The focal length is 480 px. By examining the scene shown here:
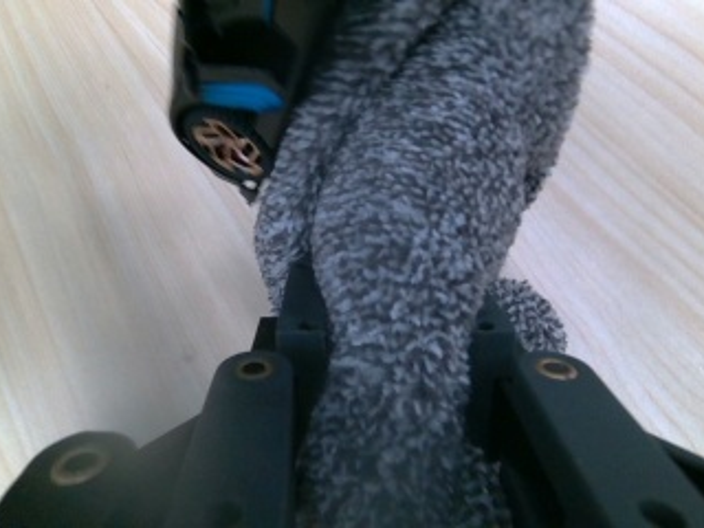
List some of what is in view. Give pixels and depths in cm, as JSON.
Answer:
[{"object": "fuzzy grey cloth", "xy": [419, 273], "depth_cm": 7.1}]

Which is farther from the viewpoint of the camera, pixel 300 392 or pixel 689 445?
pixel 689 445

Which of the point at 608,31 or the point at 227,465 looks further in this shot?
the point at 608,31

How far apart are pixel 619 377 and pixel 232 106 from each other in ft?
0.437

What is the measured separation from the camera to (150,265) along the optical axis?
0.602 feet

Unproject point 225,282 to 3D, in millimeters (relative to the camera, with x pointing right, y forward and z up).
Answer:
(-47, 176, -7)

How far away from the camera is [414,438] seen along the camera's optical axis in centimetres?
6.4

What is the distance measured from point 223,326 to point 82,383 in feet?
0.181

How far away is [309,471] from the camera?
6.4 cm

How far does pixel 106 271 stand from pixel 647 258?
195 millimetres

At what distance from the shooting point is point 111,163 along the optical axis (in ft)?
0.682

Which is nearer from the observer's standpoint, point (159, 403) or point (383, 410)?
point (383, 410)

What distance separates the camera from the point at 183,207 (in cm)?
19.3

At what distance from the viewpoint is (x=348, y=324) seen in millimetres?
72

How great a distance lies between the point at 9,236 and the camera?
0.656ft

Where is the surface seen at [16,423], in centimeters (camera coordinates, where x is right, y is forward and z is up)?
(-12.0, 16.5, -5.7)

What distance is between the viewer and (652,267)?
157mm
